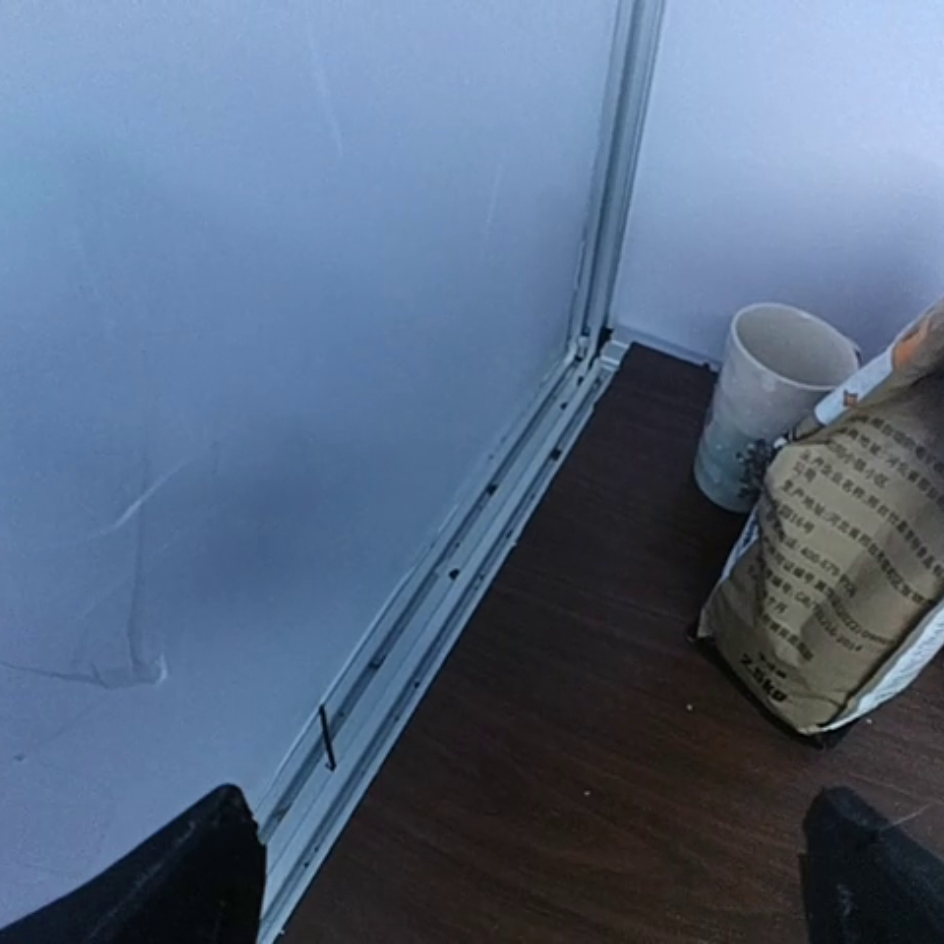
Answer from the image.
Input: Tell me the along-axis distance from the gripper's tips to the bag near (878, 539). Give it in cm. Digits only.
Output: 18.5
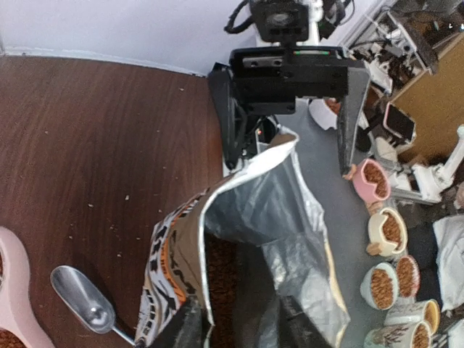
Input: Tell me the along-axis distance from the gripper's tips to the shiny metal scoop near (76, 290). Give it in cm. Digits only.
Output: 11.5
